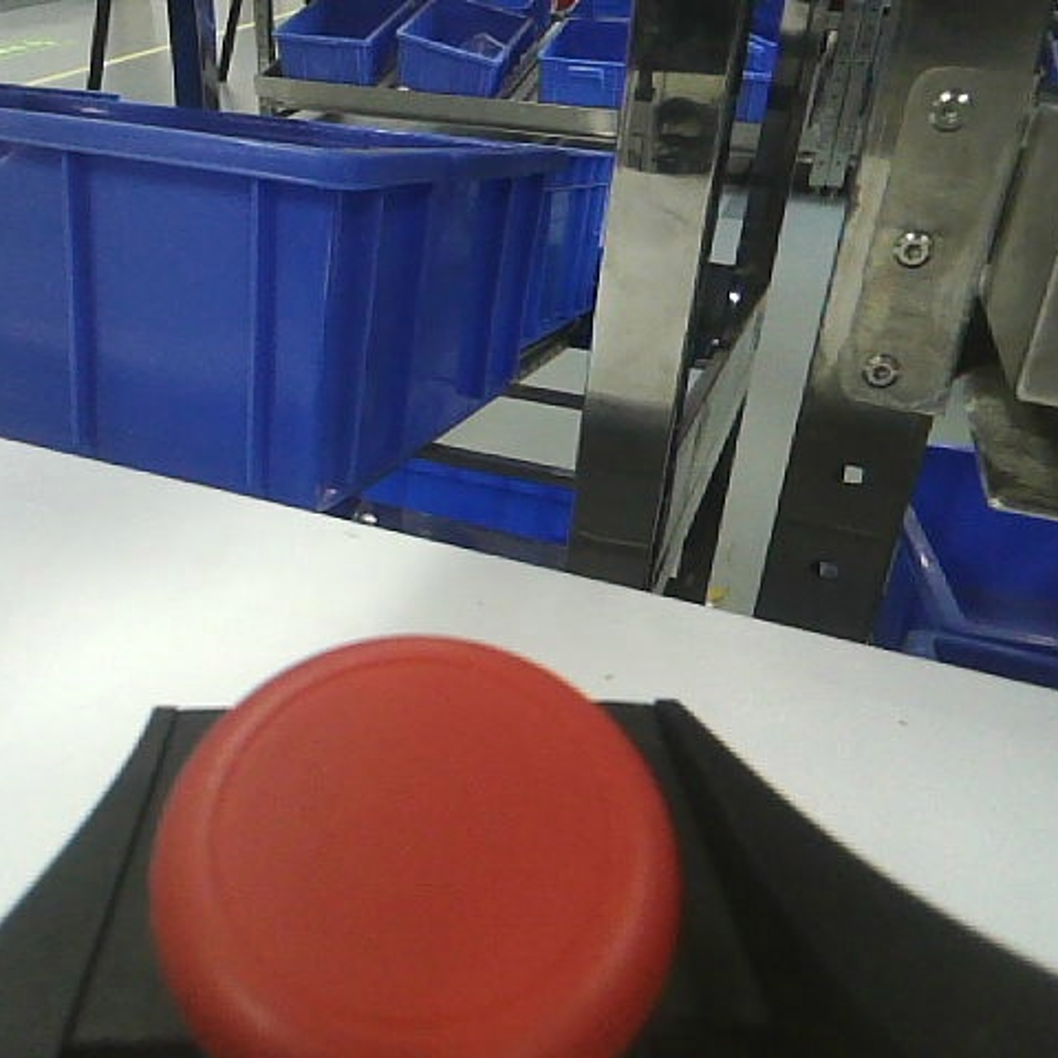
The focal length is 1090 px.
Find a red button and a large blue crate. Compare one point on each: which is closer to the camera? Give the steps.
Red button: at (417, 860), depth ≈ 8.0 cm
Large blue crate: at (999, 594), depth ≈ 128.4 cm
Compare the depths: 8.0 < 128.4
Closer to the camera: red button
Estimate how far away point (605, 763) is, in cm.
8.8
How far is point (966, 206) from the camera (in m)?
0.388
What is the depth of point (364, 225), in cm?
48.6
